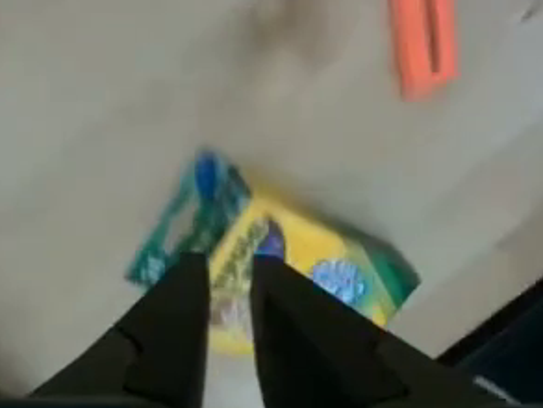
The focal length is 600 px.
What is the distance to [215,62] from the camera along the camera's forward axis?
0.791 ft

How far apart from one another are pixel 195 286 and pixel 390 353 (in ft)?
0.100

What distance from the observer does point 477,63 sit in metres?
0.285

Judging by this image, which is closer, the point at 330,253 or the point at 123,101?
the point at 123,101

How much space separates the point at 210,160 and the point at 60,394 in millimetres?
205

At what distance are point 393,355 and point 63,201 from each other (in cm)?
20.0

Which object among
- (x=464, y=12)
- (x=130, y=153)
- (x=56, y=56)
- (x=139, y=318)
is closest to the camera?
(x=139, y=318)

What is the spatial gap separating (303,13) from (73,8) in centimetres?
9.2

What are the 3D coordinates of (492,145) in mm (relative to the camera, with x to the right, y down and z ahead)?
(104, -29, 309)

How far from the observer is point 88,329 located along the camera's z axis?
275 mm

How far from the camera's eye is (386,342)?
76 mm

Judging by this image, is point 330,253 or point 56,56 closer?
point 56,56

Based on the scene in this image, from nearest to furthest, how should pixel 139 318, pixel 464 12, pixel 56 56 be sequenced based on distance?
pixel 139 318, pixel 56 56, pixel 464 12

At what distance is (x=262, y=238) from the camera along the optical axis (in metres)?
0.259

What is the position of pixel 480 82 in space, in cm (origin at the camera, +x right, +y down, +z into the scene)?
(9.3, -5.6, 29.0)

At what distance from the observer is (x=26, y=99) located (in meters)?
0.220

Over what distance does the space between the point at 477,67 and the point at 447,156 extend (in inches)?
1.70

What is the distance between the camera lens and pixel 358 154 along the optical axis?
0.934ft

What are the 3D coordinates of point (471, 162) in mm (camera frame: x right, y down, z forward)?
(95, -21, 309)

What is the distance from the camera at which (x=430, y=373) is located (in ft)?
0.225

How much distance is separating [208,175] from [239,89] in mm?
39

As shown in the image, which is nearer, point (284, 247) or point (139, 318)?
point (139, 318)

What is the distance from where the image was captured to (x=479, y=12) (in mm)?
273
